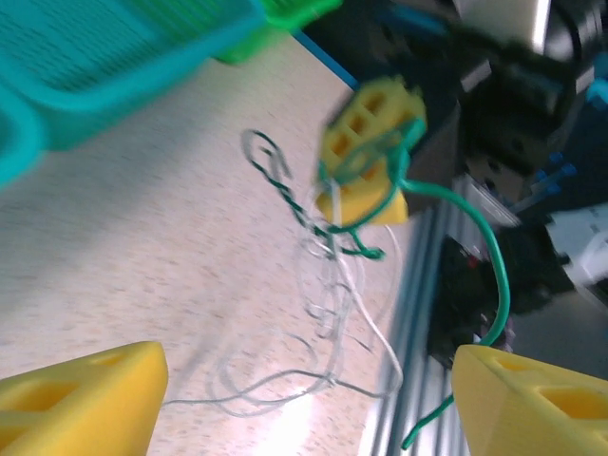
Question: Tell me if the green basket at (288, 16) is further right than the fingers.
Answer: no

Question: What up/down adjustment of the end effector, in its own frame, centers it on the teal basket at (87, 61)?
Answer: up by 0.06 meters

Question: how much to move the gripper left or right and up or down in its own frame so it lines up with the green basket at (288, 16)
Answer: left by 0.03 meters, up by 0.10 meters

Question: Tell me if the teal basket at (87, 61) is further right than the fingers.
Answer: no

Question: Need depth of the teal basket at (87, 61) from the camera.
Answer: about 0.36 meters

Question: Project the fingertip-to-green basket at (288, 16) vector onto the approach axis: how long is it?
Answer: about 0.42 meters

